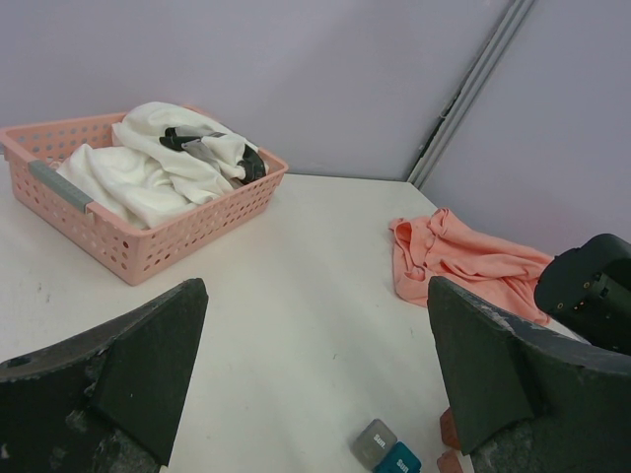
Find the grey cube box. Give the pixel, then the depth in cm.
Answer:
[375, 439], 35.1 cm

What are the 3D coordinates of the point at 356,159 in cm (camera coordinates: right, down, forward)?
(8.0, -17.6, 88.6)

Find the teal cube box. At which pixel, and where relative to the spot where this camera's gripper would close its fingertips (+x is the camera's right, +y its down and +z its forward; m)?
[399,459], offset (0.073, 0.183, 0.196)

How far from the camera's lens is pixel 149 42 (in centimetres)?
52.9

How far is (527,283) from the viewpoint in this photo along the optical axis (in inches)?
26.47

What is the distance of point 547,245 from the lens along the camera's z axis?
0.772 metres

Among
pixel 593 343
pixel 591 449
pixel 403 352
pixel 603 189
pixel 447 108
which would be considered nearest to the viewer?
pixel 591 449

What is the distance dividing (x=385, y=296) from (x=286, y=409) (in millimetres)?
250

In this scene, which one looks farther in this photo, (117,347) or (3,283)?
(3,283)

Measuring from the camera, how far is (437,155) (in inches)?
37.67

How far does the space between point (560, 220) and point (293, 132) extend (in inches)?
21.78

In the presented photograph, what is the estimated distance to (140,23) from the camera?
0.509 metres

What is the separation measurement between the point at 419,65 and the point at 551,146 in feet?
1.021

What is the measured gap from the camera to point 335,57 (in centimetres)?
68.9

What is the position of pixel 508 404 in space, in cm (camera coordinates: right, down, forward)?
(4.2, 3.8, 8.6)

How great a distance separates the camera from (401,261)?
0.641m

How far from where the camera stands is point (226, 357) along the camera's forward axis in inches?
15.17

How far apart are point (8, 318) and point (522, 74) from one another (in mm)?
931

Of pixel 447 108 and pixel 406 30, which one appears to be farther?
pixel 447 108
